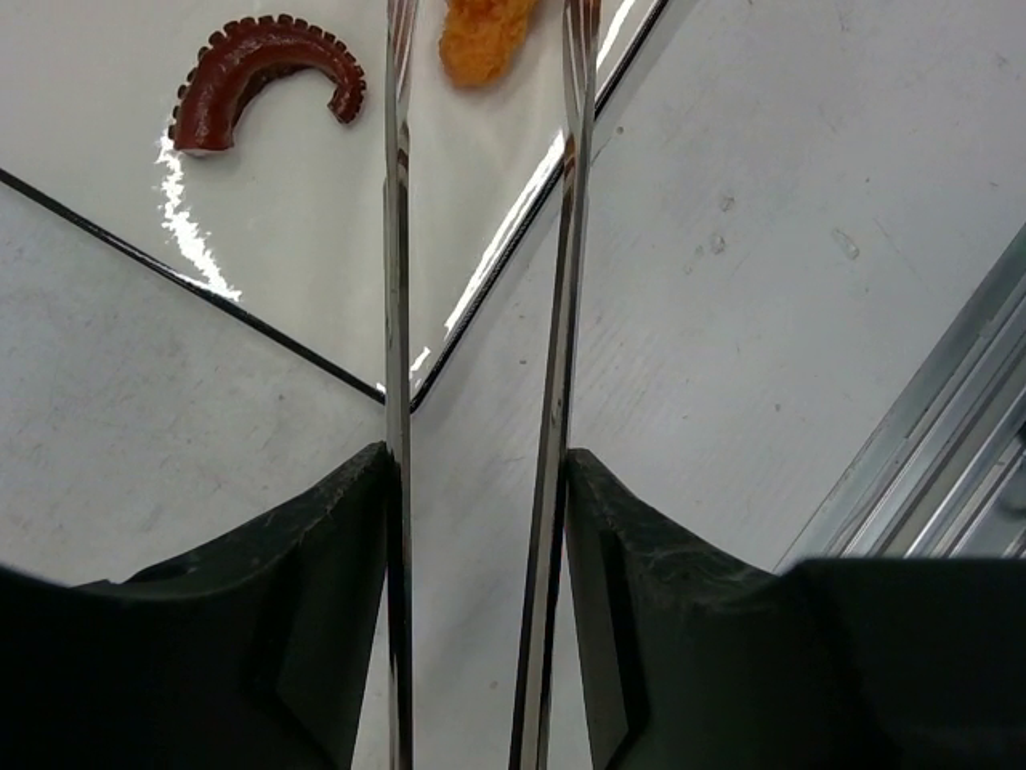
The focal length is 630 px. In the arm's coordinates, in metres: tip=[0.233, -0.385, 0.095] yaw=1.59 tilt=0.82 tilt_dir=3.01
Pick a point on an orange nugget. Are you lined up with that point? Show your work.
Orange nugget: pixel (486, 31)
Where the gripper would land if lowered vertically: (452, 420)
Gap right in the picture ≈ 0.007 m
Gap up in the picture ≈ 0.122 m
Picture right, in the arm's axes = (cos(yaw), sin(yaw)) = (cos(1.59), sin(1.59)) = (-0.019, 1.000)
Picture up, in the arm's axes = (-sin(yaw), cos(yaw)) = (-1.000, -0.019)
Move = gap right × picture right + gap up × picture up = 0.007 × (-0.019, 1.000) + 0.122 × (-1.000, -0.019) = (-0.122, 0.005) m
Target = tip + move = (0.233, -0.385) + (-0.122, 0.005) = (0.111, -0.380) m
Distance to move = √((-0.122)² + 0.005²) = 0.122 m
Lined up (within 0.02 m)? 0.122 ≥ 0.02, so no
